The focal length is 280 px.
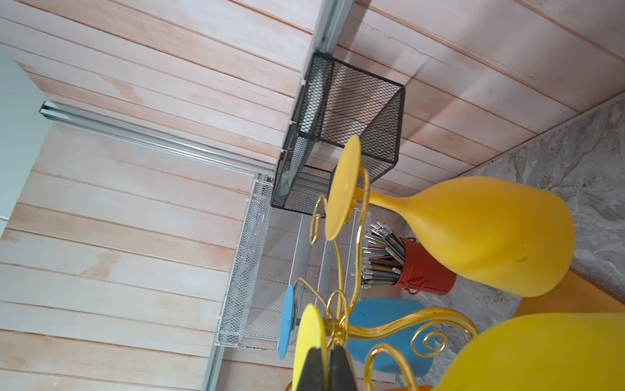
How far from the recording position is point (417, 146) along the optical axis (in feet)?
1.877

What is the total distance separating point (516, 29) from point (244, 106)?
0.459 m

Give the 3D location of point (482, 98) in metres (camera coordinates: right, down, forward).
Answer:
(0.263, -0.141, 0.423)

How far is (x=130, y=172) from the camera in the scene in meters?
0.723

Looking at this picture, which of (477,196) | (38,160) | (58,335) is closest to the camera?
(477,196)

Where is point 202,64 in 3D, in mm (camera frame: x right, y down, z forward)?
(-189, -212, 500)

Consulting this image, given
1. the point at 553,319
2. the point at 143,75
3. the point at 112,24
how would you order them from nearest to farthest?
1. the point at 553,319
2. the point at 112,24
3. the point at 143,75

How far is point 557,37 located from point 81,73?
79.5cm

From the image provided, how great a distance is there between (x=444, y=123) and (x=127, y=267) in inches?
29.42

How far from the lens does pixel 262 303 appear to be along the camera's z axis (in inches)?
27.34

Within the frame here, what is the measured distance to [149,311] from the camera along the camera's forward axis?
66.1 cm

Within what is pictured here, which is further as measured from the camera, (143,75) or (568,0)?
(143,75)

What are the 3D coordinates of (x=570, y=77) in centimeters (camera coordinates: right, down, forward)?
(34.2, -14.5, 35.7)

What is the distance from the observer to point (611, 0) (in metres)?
0.275

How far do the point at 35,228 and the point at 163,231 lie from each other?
0.856 ft

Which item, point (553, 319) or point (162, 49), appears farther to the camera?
point (162, 49)

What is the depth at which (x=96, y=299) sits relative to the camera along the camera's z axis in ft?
2.122

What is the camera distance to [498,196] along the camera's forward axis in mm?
188

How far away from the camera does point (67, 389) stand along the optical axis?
598mm

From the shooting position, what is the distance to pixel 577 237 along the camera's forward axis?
34.4 centimetres

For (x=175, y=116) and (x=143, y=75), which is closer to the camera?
(x=143, y=75)

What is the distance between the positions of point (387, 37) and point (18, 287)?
863mm

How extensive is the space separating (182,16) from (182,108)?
237mm
